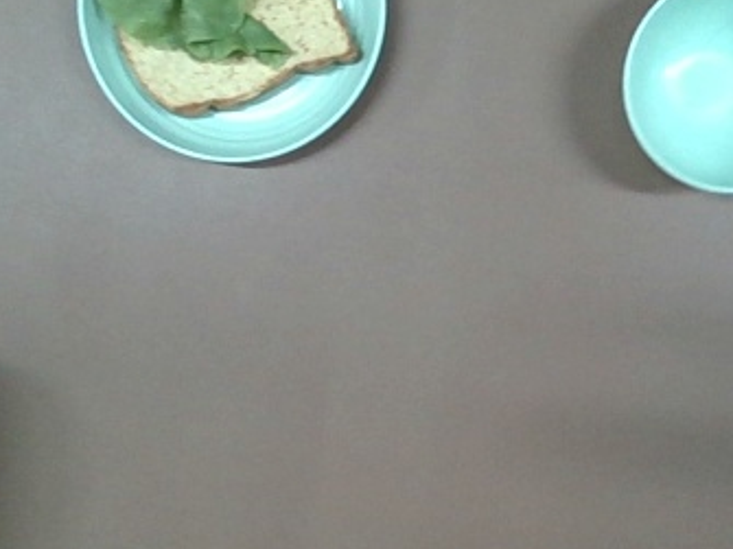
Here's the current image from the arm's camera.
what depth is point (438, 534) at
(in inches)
23.3
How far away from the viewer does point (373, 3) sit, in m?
0.552
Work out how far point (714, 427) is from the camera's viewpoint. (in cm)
56.8
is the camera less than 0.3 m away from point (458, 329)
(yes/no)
No.
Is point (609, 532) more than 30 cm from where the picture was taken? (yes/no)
Yes.
